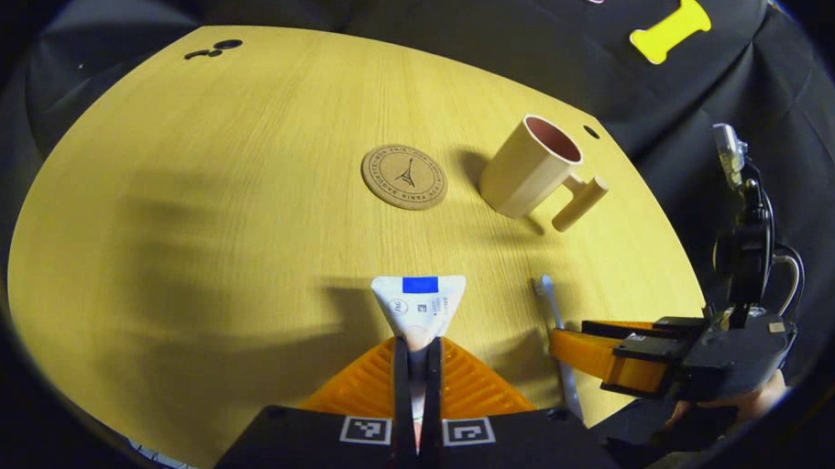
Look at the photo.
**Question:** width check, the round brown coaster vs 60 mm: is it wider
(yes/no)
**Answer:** yes

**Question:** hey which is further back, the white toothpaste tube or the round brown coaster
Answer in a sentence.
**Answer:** It would be the round brown coaster.

